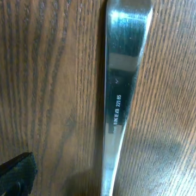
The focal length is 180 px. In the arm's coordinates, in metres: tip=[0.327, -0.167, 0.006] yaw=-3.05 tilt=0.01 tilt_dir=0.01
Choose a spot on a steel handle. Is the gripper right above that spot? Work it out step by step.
Steel handle: at (119, 93)
Spot straight below the gripper: (118, 146)
Error right in the picture: about 0.000 m
Error up in the picture: about 0.036 m
Picture right, in the arm's axes = (cos(yaw), sin(yaw)) = (cos(-3.05), sin(-3.05)) = (-0.996, -0.091)
Picture up, in the arm's axes = (-sin(yaw), cos(yaw)) = (0.091, -0.996)
Move = error right * picture right + error up * picture up = 0.000 * (-0.996, -0.091) + 0.036 * (0.091, -0.996) = (0.003, -0.036) m
Target = tip + move = (0.327, -0.167) + (0.003, -0.036) = (0.330, -0.203) m
Distance to move = sqrt(0.003^2 + (-0.036)^2) = 0.036 m
Lined up (within 0.02 m)? 0.036 >= 0.02, so no
